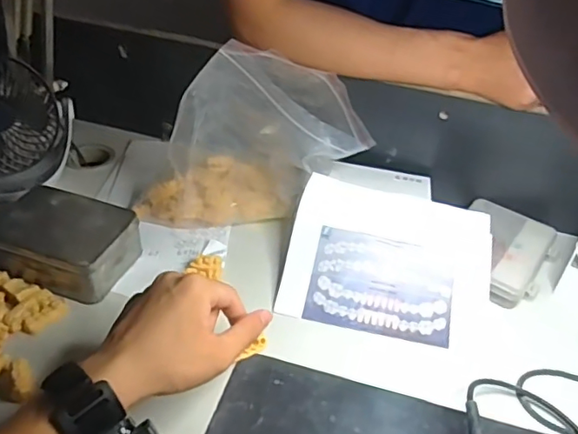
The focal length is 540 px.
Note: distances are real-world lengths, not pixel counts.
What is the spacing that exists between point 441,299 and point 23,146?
19.58 inches

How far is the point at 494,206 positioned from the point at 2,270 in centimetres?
57.0

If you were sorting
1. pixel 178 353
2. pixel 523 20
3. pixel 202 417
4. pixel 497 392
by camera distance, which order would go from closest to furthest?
pixel 523 20 → pixel 178 353 → pixel 202 417 → pixel 497 392

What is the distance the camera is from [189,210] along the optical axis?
61.4 cm

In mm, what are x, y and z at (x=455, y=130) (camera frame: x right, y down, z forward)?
(211, -110, 678)

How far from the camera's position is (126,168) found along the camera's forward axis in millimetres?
712

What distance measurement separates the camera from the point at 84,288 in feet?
1.689

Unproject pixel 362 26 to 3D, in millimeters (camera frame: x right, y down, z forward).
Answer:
(85, -219, 619)

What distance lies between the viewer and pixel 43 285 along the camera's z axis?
1.732ft

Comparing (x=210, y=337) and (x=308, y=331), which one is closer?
(x=210, y=337)

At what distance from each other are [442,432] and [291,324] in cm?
16.7

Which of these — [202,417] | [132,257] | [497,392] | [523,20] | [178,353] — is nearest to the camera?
[523,20]

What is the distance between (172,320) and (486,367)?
1.010 ft

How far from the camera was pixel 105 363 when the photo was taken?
0.359m

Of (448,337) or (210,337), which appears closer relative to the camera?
(210,337)

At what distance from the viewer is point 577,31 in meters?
0.189

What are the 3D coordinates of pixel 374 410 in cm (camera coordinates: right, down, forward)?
(7.3, 16.5, 45.6)

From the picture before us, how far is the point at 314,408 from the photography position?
450 millimetres

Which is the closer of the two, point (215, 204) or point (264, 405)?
point (264, 405)

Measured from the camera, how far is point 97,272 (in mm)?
512

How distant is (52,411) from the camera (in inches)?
12.99

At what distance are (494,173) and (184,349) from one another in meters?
0.491

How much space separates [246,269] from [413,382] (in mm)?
211
